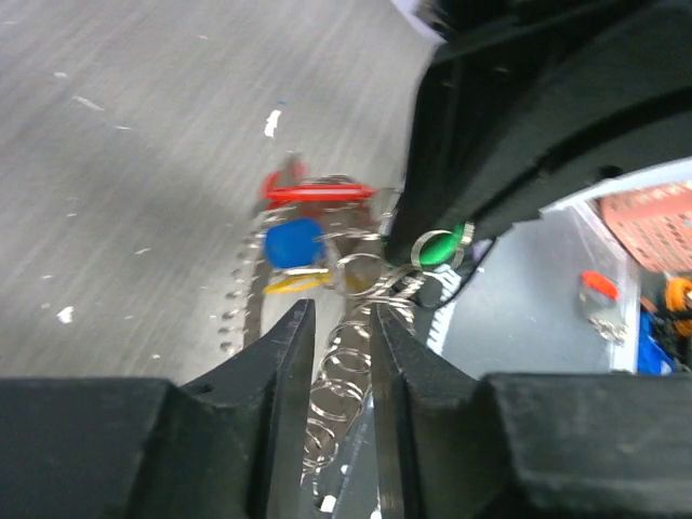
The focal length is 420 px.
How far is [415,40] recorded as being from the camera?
1.835 ft

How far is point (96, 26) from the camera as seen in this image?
321mm

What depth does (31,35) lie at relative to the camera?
295 mm

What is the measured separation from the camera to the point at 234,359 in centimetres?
9.2

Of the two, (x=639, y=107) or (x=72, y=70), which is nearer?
(x=639, y=107)

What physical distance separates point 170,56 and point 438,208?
31.1 centimetres

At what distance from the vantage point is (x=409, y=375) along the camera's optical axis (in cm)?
8.1

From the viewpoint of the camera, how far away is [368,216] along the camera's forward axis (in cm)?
18.2

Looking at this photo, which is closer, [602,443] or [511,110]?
[602,443]

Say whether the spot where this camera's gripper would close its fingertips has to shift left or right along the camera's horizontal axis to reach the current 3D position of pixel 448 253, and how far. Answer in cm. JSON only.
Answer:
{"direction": "right", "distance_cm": 3.9}

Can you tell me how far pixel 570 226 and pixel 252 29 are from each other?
58.1 cm

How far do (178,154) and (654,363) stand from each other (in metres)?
3.27

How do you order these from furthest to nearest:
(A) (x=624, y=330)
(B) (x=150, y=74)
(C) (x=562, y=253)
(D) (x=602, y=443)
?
(A) (x=624, y=330) > (C) (x=562, y=253) > (B) (x=150, y=74) > (D) (x=602, y=443)

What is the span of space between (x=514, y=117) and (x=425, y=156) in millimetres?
51

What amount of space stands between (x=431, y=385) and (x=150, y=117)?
337mm

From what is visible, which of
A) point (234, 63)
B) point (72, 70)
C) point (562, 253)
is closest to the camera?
point (72, 70)

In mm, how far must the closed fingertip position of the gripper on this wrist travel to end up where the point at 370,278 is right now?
25

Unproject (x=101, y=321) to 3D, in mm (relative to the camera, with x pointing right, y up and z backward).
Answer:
(-166, -41, -285)

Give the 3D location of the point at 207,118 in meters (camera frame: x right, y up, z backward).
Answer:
(-0.119, 0.122, -0.361)

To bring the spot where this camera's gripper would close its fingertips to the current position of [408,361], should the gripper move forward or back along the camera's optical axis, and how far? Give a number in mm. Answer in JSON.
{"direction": "back", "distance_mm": 60}

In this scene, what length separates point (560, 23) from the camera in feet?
0.35

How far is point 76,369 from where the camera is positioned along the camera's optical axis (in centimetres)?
27.2

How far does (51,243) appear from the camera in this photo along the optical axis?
27.8cm

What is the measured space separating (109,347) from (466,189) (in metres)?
0.26

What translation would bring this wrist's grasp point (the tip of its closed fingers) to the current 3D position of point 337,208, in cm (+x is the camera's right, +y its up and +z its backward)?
(-0.1, 4.0, -3.7)

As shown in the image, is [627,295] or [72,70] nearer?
[72,70]

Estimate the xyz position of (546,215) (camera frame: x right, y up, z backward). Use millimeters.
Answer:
(317, 72, -667)
